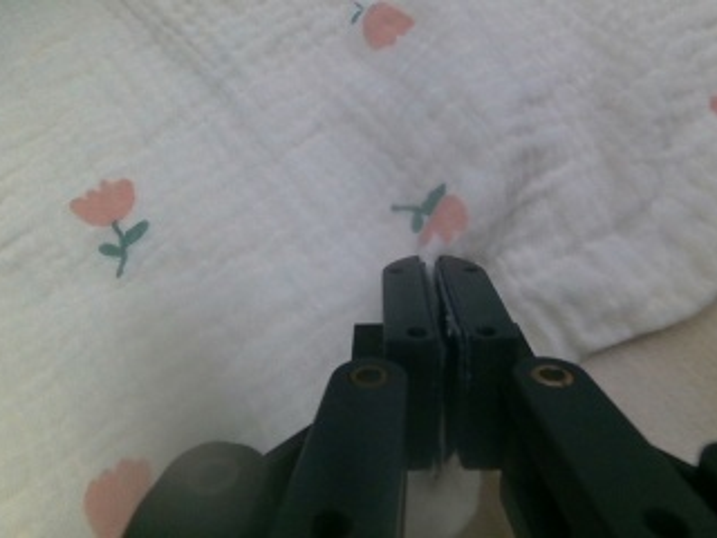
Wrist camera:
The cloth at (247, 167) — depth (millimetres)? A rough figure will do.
137 millimetres.
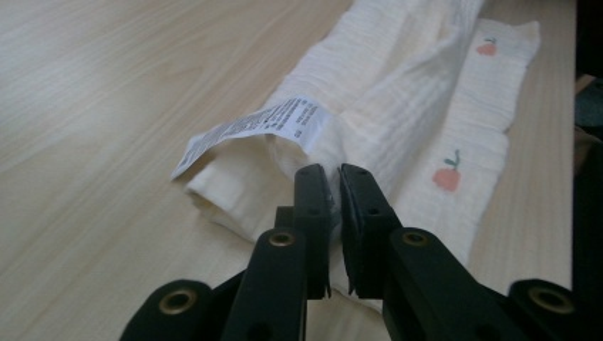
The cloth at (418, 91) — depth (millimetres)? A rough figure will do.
191 millimetres.
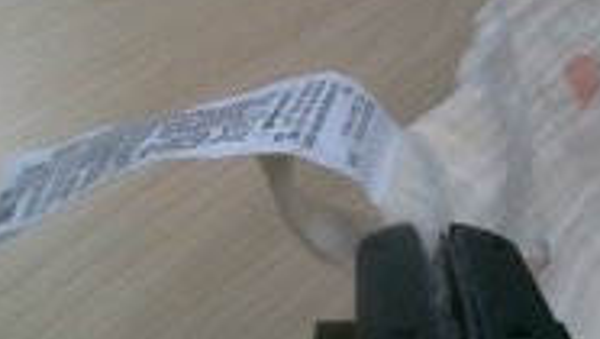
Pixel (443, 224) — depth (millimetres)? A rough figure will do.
121 millimetres.
